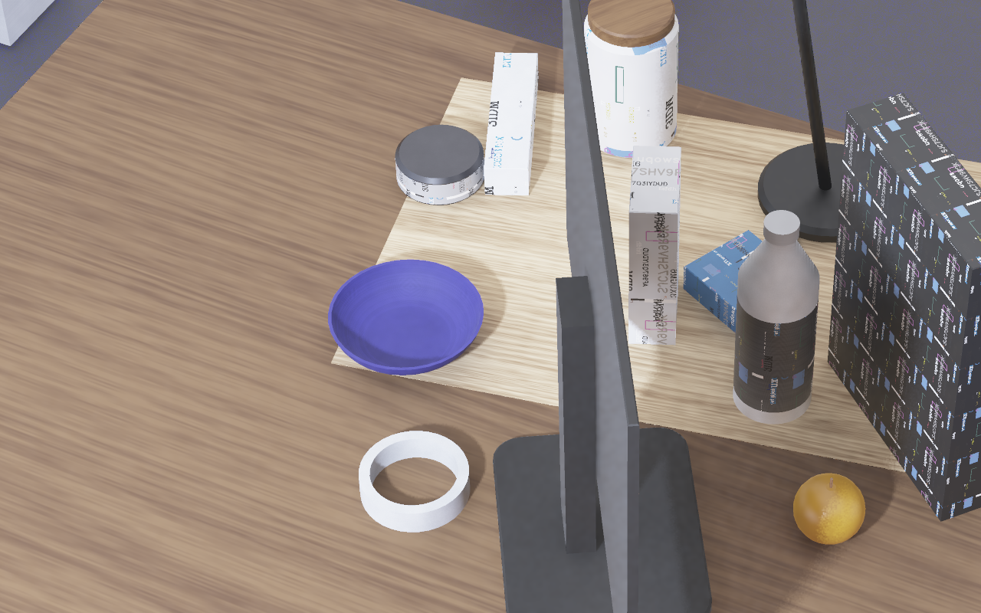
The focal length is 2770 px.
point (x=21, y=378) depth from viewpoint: 2.50 meters.
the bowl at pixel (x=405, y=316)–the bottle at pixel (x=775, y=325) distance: 0.37 meters.
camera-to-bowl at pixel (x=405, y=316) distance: 2.53 meters.
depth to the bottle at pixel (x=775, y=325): 2.34 meters.
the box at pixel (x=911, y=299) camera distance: 2.26 meters.
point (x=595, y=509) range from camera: 2.35 meters.
